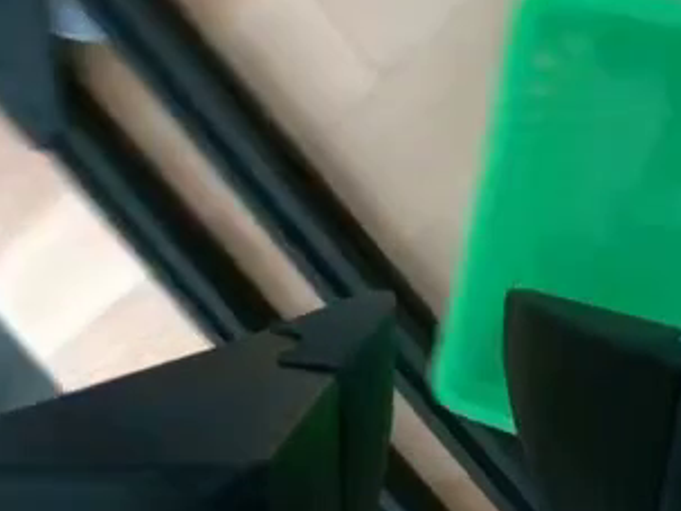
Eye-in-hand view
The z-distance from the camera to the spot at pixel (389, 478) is 262 millimetres.
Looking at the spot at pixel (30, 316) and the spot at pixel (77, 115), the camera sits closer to the spot at pixel (77, 115).
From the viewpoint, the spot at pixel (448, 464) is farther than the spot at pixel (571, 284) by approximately 82 millimetres.
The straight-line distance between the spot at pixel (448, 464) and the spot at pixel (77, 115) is 176 millimetres.
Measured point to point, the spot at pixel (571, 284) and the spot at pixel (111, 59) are 165 millimetres apart.
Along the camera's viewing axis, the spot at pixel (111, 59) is 243 millimetres out.
